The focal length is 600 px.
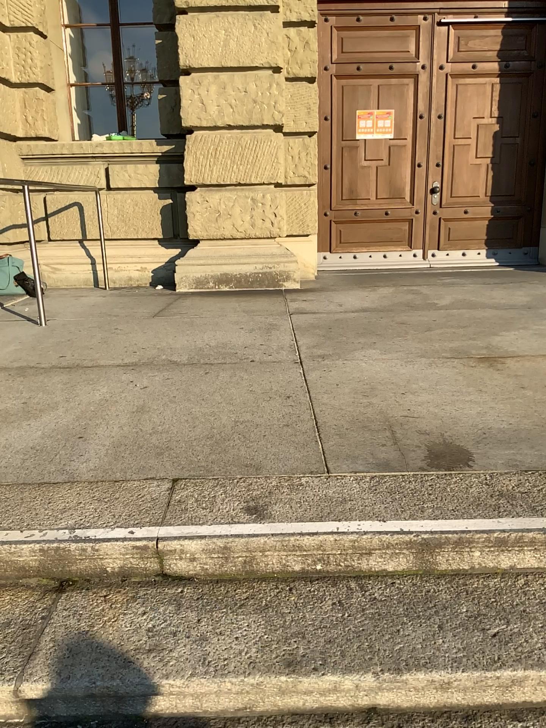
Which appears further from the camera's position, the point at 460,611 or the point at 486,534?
the point at 486,534

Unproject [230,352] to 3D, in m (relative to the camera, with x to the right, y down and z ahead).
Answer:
(-0.23, -0.02, 3.34)

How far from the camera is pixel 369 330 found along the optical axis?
3811 mm

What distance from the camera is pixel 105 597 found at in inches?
59.1

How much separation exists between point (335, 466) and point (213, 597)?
0.59 meters

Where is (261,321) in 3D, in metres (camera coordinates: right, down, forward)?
(-0.07, -0.24, 4.16)

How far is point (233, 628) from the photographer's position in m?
1.38

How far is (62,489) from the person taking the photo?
1792 millimetres

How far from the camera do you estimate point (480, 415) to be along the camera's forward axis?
2305 mm

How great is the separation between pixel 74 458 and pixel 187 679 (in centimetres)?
91

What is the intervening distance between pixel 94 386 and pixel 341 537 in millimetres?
1622

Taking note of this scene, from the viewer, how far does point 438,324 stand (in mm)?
3887

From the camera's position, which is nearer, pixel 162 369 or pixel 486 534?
pixel 486 534

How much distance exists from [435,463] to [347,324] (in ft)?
7.09

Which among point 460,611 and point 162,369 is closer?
point 460,611

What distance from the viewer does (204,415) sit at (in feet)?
7.81

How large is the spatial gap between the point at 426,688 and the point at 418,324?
2817 mm

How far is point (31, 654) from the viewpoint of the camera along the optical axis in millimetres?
1325

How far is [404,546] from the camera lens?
5.15ft

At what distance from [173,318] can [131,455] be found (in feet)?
7.88

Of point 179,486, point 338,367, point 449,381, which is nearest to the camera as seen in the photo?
point 179,486

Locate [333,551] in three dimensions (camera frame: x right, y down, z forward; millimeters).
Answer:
(159, 510, 1571)

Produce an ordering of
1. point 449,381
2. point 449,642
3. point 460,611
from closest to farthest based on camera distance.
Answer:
point 449,642 → point 460,611 → point 449,381
